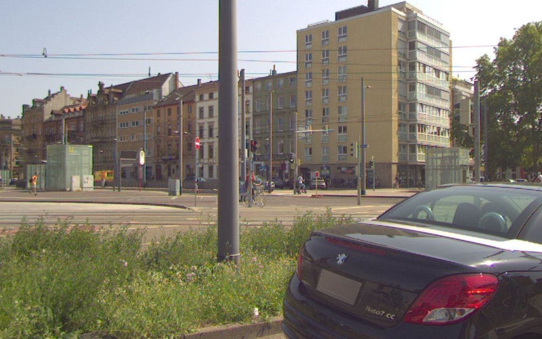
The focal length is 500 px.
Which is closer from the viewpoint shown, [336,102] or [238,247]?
[238,247]

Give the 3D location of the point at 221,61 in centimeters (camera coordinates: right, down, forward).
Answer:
(-65, -136, 652)

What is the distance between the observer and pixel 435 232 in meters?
3.14

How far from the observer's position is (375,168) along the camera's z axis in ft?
221

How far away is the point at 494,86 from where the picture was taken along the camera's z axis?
220 feet

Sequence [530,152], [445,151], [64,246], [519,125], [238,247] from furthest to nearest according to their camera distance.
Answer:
[519,125]
[530,152]
[445,151]
[238,247]
[64,246]

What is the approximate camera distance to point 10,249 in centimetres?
627

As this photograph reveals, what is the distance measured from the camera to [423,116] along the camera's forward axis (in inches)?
2808

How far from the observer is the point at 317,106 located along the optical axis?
73.6 m

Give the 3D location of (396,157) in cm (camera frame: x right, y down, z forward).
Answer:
(1663, -152, 6753)

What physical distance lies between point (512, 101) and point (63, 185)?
176 ft

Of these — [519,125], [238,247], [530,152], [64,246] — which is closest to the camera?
[64,246]

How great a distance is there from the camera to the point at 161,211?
759 inches

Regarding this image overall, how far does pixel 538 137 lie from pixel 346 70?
82.8ft

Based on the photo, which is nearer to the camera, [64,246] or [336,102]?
[64,246]

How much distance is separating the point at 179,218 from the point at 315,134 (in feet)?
193

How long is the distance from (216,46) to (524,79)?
211 feet

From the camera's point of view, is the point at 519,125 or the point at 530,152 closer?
the point at 530,152

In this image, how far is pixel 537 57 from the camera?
5794 centimetres

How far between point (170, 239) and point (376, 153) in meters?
62.4

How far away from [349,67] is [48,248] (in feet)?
219

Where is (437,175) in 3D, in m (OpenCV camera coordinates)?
(16.45, 0.53, 50.31)

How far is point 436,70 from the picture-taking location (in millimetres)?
74668
